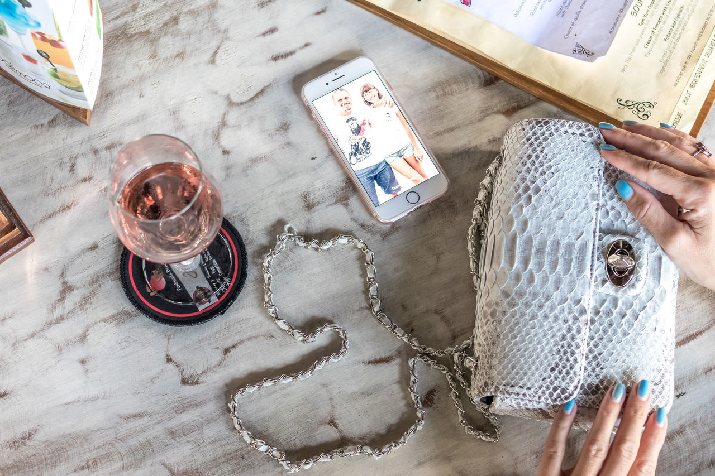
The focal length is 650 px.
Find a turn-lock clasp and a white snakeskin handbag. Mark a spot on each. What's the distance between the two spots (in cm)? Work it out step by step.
Turn-lock clasp: at (620, 263), depth ≈ 46.6 cm
White snakeskin handbag: at (533, 294), depth ≈ 47.3 cm
Offset in the image plane ≈ 6.5 cm
Depth offset = 47.3 - 46.6 = 0.7 cm
Distance = sqrt(offset in the image plane^2 + depth offset^2) = sqrt(6.5^2 + 0.7^2) = 6.5 cm
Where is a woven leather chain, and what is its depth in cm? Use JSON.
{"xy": [385, 323], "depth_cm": 55.9}
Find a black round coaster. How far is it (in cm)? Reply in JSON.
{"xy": [188, 287], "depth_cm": 54.6}
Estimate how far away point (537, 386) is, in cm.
47.2
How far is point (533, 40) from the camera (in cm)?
57.6
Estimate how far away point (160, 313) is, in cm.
54.5
